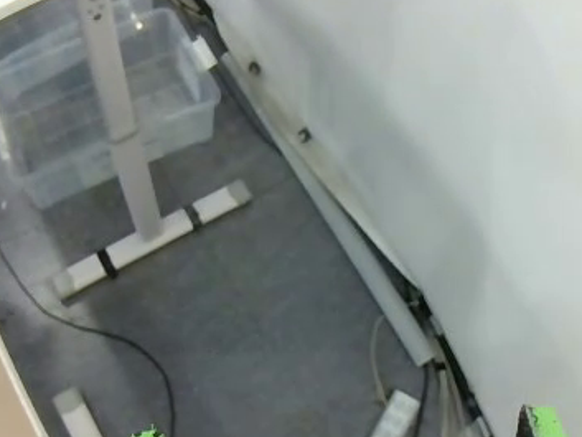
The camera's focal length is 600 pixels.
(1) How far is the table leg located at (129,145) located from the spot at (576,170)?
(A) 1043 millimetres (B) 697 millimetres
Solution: B
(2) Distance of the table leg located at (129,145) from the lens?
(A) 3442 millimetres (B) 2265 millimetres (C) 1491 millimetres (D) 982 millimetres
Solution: D
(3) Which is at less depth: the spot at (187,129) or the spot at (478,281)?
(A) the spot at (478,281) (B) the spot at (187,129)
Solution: A
